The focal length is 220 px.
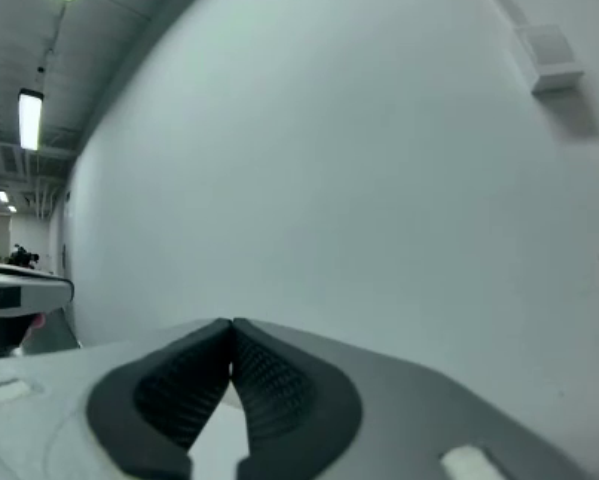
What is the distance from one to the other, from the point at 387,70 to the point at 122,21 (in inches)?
68.72

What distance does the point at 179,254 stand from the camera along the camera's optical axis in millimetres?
598

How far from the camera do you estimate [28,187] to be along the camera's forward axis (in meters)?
2.23

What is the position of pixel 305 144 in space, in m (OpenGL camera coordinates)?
(0.017, 0.176, -0.404)

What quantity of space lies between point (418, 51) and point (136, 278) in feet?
3.56

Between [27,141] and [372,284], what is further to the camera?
[27,141]

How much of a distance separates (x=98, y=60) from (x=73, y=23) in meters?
0.42

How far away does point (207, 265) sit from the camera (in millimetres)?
537

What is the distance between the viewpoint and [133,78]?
0.89 metres

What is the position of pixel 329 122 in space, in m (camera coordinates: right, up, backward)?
(0.062, 0.207, -0.380)

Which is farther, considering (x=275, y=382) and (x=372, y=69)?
(x=372, y=69)

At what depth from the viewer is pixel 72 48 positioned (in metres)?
0.71

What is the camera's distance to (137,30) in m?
0.86

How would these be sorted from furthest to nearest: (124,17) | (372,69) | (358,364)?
(124,17) > (372,69) > (358,364)

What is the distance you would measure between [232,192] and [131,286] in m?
0.70

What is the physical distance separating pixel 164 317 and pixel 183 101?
750 mm

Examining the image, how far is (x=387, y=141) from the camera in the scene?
33.9 centimetres

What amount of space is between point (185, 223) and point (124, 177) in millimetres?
641

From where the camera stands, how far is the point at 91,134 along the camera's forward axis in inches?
54.83

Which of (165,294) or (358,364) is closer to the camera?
(358,364)

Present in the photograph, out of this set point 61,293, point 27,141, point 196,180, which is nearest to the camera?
point 61,293

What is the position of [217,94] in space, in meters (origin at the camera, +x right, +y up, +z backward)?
(-0.210, 0.408, -0.516)

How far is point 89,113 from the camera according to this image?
148.8cm
